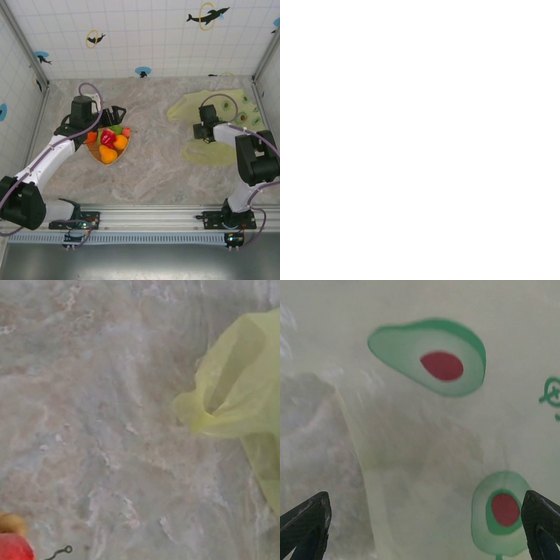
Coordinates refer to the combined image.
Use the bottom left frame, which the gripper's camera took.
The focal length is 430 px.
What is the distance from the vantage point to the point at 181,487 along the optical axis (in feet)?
1.309

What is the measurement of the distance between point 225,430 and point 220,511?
82 millimetres

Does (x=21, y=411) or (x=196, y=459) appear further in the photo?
(x=196, y=459)

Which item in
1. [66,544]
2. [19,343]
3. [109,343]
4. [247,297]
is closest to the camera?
[66,544]

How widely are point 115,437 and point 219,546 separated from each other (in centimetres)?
14.1

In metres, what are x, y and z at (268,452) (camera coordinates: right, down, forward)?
(0.148, 0.037, 0.493)

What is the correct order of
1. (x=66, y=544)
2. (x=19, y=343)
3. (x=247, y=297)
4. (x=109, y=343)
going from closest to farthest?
(x=66, y=544), (x=19, y=343), (x=109, y=343), (x=247, y=297)

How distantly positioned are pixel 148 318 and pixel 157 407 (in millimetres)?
107

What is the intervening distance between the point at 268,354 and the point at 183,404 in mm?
107

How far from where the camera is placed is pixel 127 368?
0.416 meters

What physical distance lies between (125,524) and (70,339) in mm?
172

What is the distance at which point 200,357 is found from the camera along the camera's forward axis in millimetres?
486

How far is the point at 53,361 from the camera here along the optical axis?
0.368 meters

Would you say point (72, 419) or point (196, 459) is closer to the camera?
point (72, 419)

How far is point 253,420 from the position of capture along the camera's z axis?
1.485 feet

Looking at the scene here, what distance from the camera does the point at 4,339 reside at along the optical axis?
13.72 inches

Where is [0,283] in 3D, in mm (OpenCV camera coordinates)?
(-122, -119, 366)

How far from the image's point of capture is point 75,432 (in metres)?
0.354

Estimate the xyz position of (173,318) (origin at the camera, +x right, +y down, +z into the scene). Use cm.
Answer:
(3.8, -11.6, 48.6)

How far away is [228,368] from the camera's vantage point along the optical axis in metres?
0.440

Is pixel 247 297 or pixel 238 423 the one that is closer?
pixel 238 423

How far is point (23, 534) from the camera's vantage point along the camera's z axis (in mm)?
256

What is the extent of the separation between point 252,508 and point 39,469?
0.232 m
